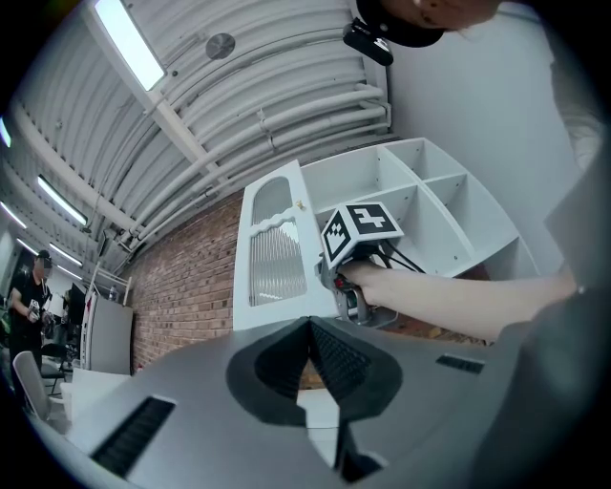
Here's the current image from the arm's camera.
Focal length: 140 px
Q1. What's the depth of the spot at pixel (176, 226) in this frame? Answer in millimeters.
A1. 1560

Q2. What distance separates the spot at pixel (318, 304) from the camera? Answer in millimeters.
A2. 319

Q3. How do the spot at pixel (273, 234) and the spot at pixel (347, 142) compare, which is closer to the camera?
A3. spot at pixel (273, 234)

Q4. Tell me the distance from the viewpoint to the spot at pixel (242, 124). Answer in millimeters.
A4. 1114

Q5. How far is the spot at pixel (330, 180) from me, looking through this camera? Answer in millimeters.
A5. 703

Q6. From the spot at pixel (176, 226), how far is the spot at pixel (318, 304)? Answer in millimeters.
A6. 2214

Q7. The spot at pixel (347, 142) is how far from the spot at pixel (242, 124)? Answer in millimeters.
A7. 1041

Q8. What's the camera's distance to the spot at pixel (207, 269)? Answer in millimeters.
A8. 951

